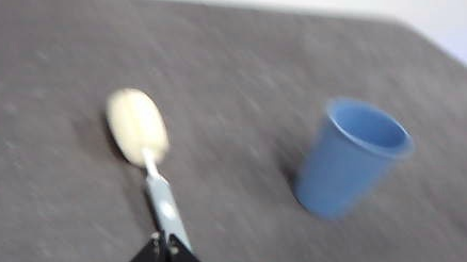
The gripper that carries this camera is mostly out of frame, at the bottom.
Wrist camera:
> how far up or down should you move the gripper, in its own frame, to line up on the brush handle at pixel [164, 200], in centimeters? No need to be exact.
Shift 12 centimeters down.
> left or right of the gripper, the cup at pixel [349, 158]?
I'd say right.
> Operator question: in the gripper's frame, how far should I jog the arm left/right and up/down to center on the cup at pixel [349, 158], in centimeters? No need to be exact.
Move the gripper 17 centimeters right and 9 centimeters down.
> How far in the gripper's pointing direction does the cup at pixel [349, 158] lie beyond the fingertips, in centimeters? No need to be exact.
Still 31 centimeters.
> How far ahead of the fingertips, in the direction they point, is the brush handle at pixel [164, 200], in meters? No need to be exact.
0.28 meters from the fingertips.
